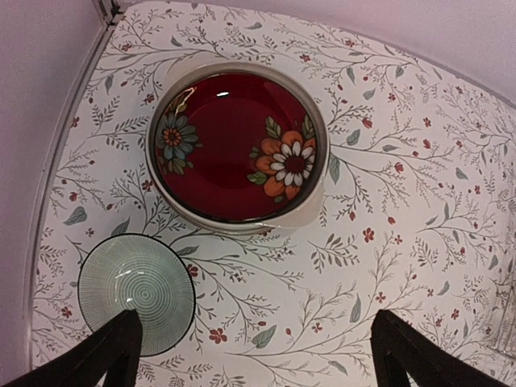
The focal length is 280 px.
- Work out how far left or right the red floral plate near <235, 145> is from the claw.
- 2.1 cm to the left
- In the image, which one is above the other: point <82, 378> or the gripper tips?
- the gripper tips
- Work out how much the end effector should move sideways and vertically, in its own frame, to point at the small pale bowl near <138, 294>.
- 12.1 cm to the left and 11.9 cm down
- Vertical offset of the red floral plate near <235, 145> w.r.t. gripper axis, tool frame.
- 1.1 cm up
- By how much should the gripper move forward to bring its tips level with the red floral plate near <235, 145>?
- about 19.8 cm
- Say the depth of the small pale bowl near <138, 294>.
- about 25.2 cm
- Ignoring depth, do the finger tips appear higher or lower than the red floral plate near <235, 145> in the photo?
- lower
